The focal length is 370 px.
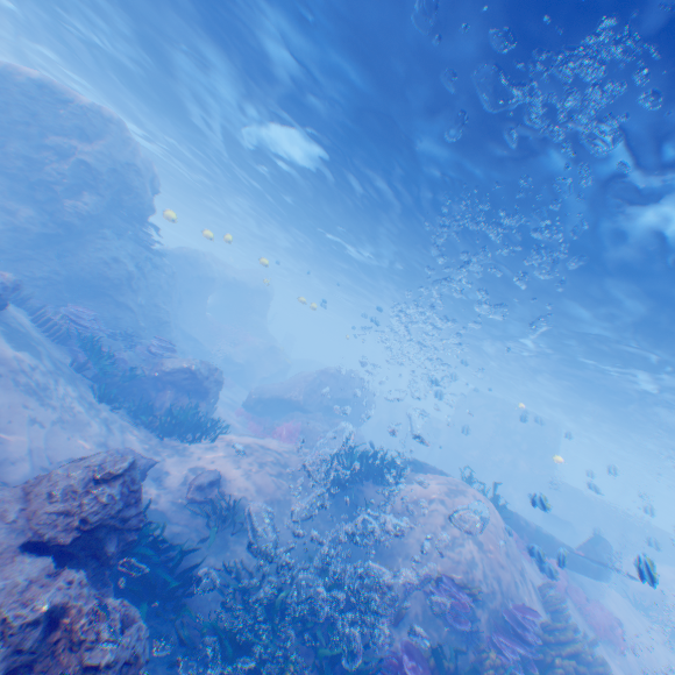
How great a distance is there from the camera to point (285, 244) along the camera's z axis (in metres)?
33.1

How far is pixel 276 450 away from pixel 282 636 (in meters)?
5.70

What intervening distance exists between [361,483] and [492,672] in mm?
5591

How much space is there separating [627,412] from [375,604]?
27218 mm

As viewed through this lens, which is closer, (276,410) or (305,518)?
(305,518)

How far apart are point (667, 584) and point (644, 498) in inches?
393

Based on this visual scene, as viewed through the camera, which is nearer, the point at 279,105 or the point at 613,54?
the point at 613,54

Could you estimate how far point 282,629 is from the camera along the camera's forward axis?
24.1 feet

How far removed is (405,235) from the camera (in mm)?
18644

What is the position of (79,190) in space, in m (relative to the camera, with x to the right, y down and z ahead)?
(-10.55, -6.06, 15.47)

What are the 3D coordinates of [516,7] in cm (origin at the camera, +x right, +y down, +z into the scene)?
(343, -634, 688)

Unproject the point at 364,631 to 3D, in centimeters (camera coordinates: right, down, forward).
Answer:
(56, 586, 757)

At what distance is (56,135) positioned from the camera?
14.8 meters

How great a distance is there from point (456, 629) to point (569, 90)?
41.4ft

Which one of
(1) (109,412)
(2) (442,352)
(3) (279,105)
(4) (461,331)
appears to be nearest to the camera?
(1) (109,412)

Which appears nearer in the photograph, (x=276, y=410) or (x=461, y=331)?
(x=276, y=410)

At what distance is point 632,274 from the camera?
12.2 m

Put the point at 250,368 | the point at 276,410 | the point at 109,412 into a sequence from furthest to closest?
the point at 250,368 → the point at 276,410 → the point at 109,412

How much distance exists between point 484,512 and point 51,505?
1143cm

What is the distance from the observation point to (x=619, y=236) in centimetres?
1096

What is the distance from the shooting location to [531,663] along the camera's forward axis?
8785mm

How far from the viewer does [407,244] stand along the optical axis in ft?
64.1

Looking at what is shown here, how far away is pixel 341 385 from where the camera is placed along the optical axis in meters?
25.4
